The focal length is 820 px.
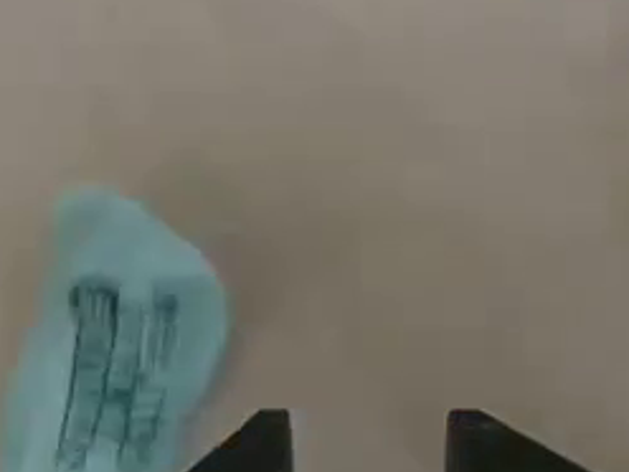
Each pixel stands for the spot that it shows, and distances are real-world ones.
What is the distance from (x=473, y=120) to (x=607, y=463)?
63 mm

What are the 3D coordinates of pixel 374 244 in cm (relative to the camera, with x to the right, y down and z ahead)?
(1.0, 0.2, 13.6)

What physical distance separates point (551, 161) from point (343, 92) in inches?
1.38

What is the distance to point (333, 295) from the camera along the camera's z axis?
13.7 cm

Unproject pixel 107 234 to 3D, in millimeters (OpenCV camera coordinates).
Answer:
(-35, 0, 137)

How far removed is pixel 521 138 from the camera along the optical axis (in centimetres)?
13.4

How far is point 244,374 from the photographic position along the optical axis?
0.457 ft

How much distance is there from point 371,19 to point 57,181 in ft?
0.188

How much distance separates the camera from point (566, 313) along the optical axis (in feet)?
0.450

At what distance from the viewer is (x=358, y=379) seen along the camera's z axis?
0.139 meters

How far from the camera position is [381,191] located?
0.444 feet

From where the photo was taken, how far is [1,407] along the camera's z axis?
0.462ft

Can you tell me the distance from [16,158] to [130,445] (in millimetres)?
52

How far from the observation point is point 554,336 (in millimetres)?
138
